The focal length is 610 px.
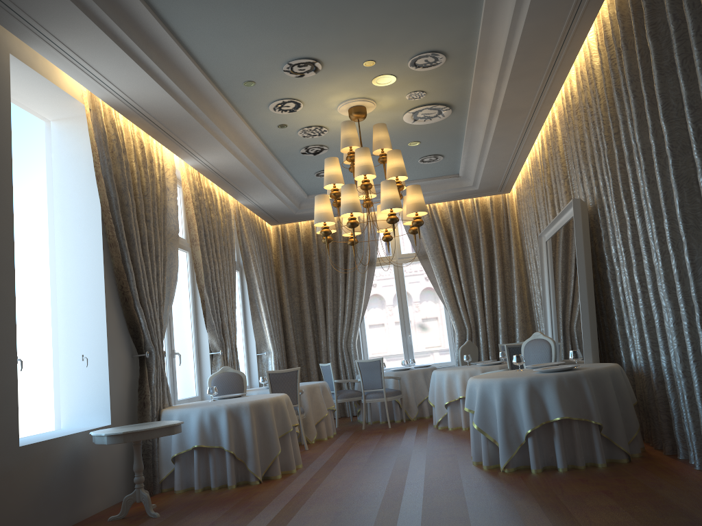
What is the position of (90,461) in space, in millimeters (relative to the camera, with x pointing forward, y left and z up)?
(5646, 2416, -1850)

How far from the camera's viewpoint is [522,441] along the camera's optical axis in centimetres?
551

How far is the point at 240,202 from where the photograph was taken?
35.2 ft

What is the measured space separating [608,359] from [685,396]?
2089 millimetres

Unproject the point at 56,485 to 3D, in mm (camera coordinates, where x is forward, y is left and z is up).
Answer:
(5115, 2477, -1872)

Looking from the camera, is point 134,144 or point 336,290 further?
point 336,290

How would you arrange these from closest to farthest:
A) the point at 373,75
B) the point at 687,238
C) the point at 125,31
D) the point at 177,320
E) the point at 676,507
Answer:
the point at 676,507 < the point at 687,238 < the point at 125,31 < the point at 373,75 < the point at 177,320

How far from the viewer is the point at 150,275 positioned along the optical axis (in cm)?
690

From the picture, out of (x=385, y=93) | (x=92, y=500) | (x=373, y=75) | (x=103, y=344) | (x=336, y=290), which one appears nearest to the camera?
(x=92, y=500)

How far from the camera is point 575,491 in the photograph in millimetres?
4568

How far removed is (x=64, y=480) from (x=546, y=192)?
7.41 m

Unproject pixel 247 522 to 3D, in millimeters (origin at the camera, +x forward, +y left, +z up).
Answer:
(4717, 801, -2013)

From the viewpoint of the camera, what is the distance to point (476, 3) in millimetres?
5722

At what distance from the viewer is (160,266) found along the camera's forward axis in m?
7.23

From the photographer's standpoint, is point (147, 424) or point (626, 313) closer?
point (147, 424)

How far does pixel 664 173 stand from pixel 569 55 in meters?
2.17

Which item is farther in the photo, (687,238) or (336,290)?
(336,290)

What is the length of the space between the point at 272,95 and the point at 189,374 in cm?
428

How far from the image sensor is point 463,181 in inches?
455

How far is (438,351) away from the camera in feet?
61.4

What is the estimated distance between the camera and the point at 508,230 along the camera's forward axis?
12.3 m

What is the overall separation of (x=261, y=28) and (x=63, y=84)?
6.75 ft

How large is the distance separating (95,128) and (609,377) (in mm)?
5711
